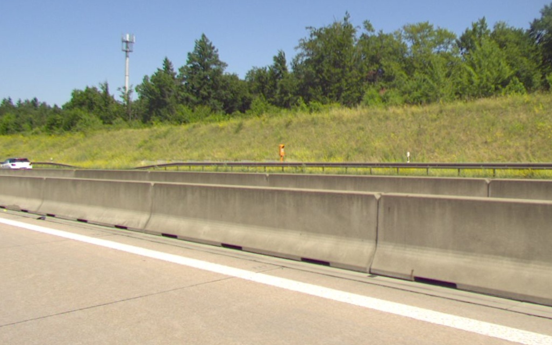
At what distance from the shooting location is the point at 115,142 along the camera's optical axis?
256ft

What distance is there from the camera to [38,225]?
44.3 feet

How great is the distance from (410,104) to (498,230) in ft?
130

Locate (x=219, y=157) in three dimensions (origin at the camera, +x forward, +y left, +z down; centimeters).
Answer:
(5256, 521, -143)

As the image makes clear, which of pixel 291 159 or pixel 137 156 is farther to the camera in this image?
pixel 137 156

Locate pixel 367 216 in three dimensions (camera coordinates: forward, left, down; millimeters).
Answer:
(7081, -1230, 573)

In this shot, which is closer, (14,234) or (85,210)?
(14,234)

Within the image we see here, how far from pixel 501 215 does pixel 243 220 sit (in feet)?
15.0

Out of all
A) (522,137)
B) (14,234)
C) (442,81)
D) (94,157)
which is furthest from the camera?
(94,157)

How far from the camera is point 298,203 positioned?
8097 millimetres

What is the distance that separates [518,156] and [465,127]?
6475 mm

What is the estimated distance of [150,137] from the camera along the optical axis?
234 feet

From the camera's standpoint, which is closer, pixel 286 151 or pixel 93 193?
pixel 93 193

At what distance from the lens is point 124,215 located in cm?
1226

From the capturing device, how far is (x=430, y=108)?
40216 mm

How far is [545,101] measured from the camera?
108 feet

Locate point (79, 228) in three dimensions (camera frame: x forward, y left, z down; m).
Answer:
(13.02, 4.38, 1.21)

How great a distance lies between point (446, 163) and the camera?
1278 inches

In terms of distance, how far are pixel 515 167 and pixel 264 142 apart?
1162 inches

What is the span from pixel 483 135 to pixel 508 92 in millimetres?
7448

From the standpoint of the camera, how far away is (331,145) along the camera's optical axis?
43007 millimetres

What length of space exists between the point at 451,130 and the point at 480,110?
2.68 m

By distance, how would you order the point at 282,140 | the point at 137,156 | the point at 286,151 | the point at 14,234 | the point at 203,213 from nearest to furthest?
the point at 203,213 < the point at 14,234 < the point at 286,151 < the point at 282,140 < the point at 137,156
